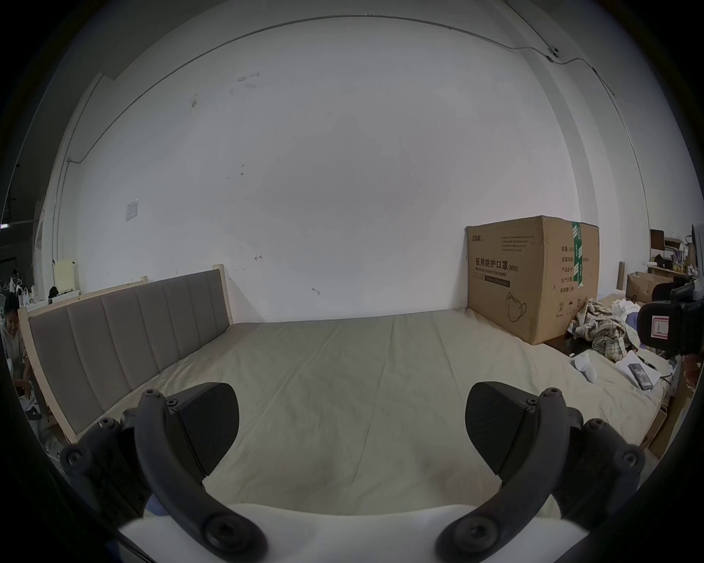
The depth at the point at column 222, row 235 is 1134 mm.
The point at column 368, row 140 is at a depth of 1027 mm.
The offset in depth of the point at column 393, row 214 relative to the point at column 373, row 426 is 713 mm.
